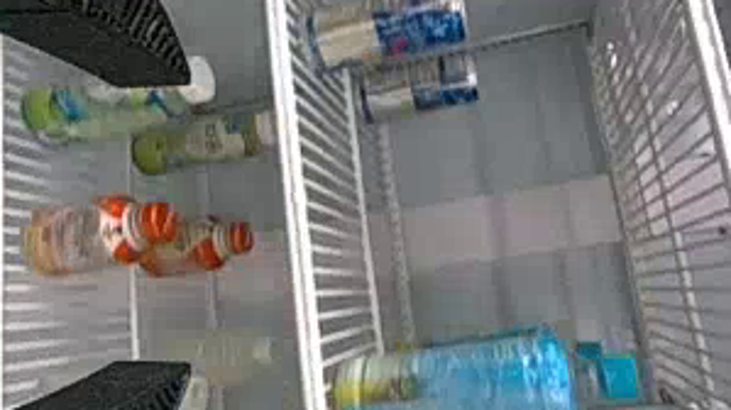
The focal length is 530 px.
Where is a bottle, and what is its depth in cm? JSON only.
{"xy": [81, 237], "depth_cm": 45.6}
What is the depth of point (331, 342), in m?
0.443
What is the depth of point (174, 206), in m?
0.712
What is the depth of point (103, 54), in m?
0.146
